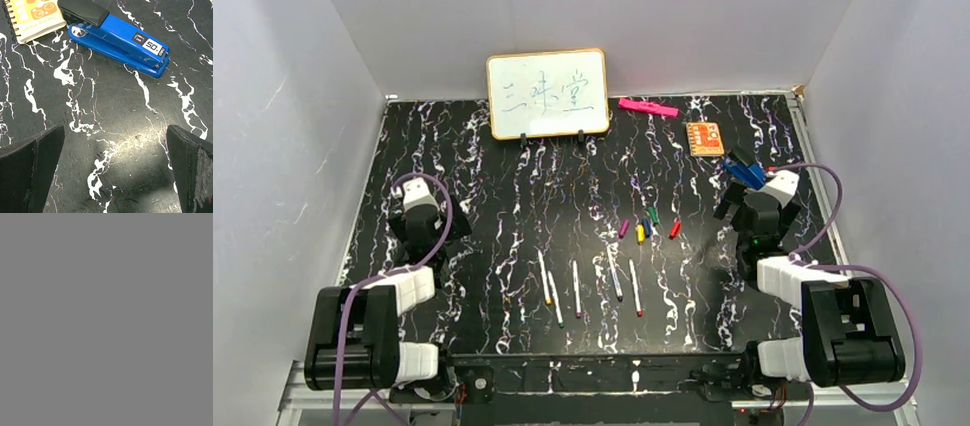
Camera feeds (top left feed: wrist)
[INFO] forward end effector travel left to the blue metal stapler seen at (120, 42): 10.5 cm
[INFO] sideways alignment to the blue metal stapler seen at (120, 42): right: 0.5 cm
